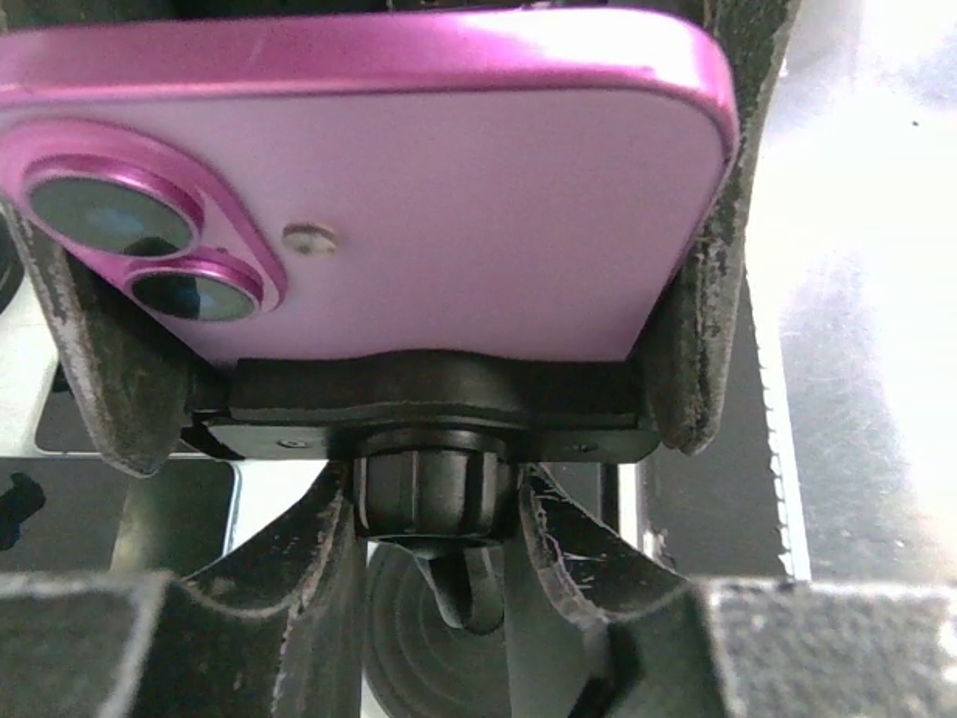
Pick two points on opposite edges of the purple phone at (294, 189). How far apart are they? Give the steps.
True size ~ 6.7 cm
Edges: (0, 194), (719, 182)
Size in pixels = sqrt((719 - 0)**2 + (194 - 182)**2) = 719 px
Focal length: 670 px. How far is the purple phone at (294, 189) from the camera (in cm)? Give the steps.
Distance from the camera = focal length * true size / size in pixels = 670 * 6.7 / 719 = 6.2 cm
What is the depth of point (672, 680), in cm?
3.9
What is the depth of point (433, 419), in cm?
10.4
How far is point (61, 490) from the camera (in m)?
0.335
